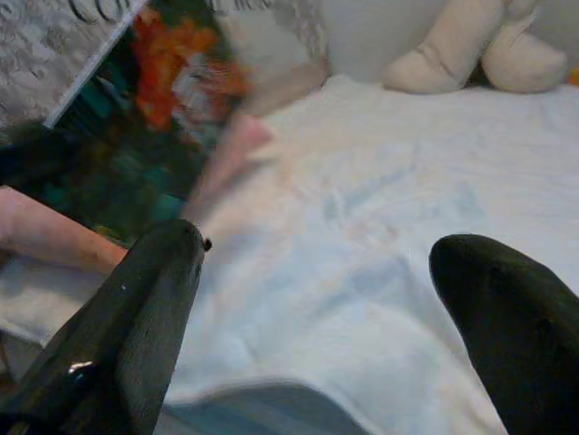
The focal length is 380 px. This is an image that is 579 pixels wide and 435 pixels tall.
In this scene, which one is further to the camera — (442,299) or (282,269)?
(282,269)

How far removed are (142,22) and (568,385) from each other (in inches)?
11.24

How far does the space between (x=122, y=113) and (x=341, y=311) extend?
0.797 ft

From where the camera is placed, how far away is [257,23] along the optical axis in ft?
3.342

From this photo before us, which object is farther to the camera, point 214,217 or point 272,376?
point 214,217

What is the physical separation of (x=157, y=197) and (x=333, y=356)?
0.620 feet

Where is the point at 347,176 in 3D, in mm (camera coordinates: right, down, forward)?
(92, -64, 609)

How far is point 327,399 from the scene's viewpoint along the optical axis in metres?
0.274

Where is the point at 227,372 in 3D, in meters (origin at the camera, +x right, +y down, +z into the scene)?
(-0.052, 0.131, 0.321)

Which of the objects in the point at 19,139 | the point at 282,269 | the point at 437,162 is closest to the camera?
the point at 19,139

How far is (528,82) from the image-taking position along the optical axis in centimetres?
102.0

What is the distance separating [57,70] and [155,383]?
0.653 m

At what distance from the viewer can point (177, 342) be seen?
8.5 centimetres

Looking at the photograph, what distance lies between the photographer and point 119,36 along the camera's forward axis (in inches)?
9.69

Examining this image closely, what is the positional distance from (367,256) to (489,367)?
1.085ft

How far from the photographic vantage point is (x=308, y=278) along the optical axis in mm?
392

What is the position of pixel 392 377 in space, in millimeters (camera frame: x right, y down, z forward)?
(81, 126, 300)

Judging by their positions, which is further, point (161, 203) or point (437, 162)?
point (437, 162)

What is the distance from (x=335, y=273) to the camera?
39.2 cm

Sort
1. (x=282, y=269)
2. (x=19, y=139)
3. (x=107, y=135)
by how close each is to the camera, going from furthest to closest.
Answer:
1. (x=282, y=269)
2. (x=107, y=135)
3. (x=19, y=139)

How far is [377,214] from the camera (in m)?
0.499

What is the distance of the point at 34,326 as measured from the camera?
1.319 feet

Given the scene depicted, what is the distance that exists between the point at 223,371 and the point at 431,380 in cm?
16.9
